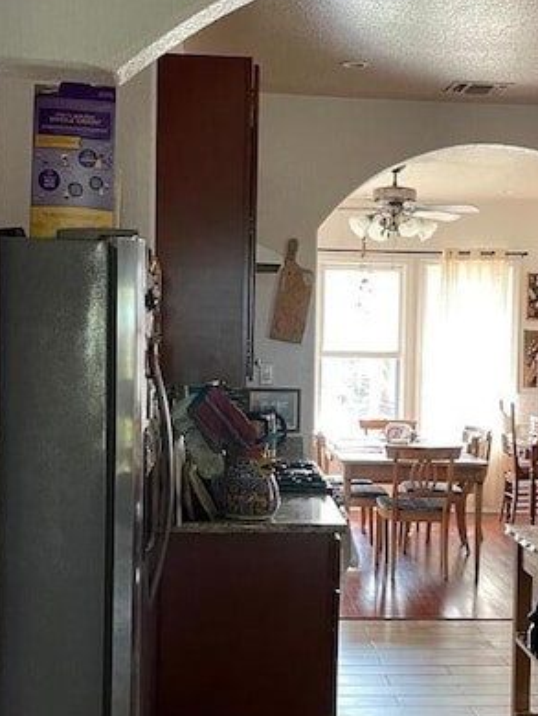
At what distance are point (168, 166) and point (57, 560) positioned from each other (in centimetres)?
197

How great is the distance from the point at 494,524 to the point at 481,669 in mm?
4186

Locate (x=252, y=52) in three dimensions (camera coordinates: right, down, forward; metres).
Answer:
(-0.07, -1.30, 5.10)

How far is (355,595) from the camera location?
6.56 metres

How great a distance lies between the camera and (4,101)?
3237 mm

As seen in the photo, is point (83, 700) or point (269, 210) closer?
point (83, 700)

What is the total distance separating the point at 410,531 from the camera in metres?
8.50

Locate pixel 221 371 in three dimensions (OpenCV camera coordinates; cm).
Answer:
(-17, 5, 435)

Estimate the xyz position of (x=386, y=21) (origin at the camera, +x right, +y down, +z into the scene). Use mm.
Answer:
(452, -1287, 4550)

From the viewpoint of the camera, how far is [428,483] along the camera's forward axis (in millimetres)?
7378

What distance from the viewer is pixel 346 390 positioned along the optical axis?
386 inches

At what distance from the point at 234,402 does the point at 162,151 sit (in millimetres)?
957

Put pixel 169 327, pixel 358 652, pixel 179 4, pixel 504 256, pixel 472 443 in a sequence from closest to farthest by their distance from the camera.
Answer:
pixel 179 4 → pixel 169 327 → pixel 358 652 → pixel 472 443 → pixel 504 256

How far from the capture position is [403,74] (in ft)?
17.7

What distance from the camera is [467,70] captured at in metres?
5.30

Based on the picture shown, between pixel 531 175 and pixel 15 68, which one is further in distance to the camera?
pixel 531 175

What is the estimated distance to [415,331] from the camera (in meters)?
9.75

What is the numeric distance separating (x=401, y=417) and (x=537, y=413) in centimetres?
111

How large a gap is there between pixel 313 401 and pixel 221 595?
2.49m

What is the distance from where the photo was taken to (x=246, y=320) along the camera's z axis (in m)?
4.40

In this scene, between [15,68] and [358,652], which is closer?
[15,68]

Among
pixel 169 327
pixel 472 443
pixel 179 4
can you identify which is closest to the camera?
pixel 179 4

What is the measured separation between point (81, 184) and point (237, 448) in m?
1.31
